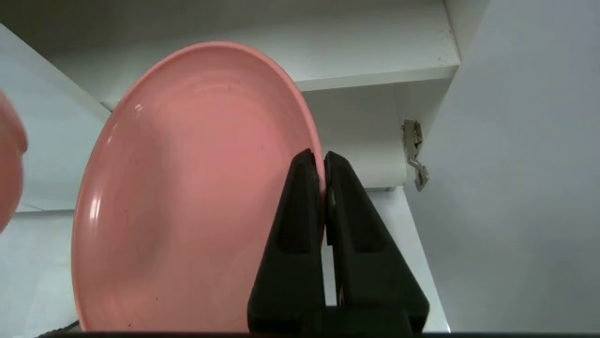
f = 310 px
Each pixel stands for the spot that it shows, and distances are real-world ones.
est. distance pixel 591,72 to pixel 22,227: 106 cm
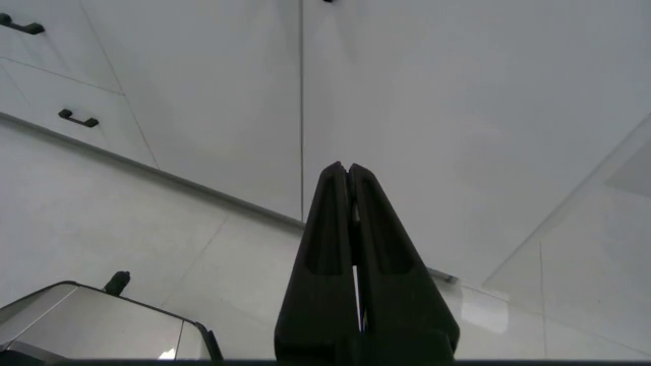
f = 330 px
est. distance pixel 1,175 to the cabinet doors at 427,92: 117 cm
